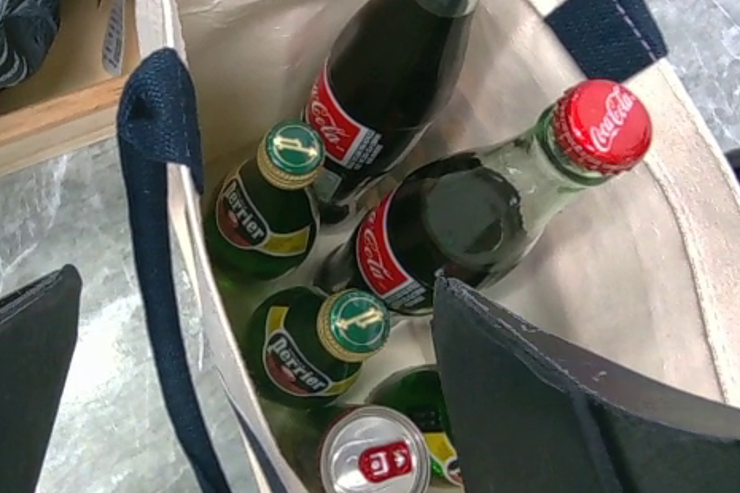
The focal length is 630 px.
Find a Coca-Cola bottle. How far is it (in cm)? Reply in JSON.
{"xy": [463, 218], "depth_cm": 23.5}
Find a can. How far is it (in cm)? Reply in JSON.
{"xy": [368, 465], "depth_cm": 28.1}
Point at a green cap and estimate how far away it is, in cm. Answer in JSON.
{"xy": [354, 322], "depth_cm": 24.3}
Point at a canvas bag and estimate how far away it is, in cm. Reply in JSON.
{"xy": [654, 275], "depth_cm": 23.9}
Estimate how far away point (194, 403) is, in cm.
28.5
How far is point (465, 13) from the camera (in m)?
0.234
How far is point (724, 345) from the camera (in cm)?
21.3
